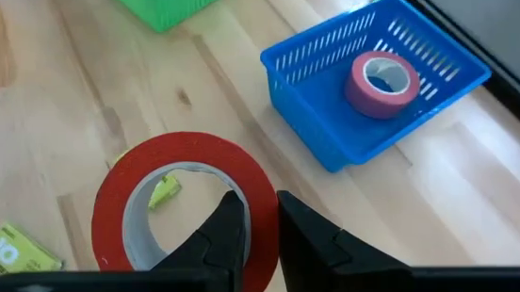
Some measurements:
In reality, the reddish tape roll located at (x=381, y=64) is six centimetres wide.
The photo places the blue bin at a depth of twenty-eight centimetres.
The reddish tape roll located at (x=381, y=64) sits twenty-eight centimetres from the camera.
